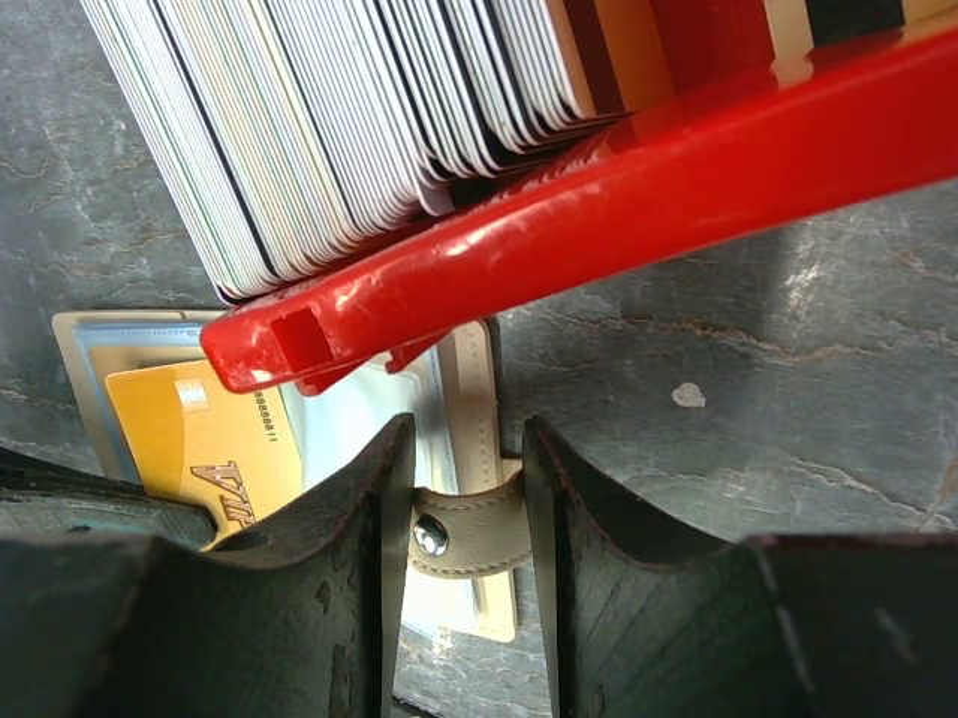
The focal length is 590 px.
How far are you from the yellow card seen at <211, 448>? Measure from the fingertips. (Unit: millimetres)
87 millimetres

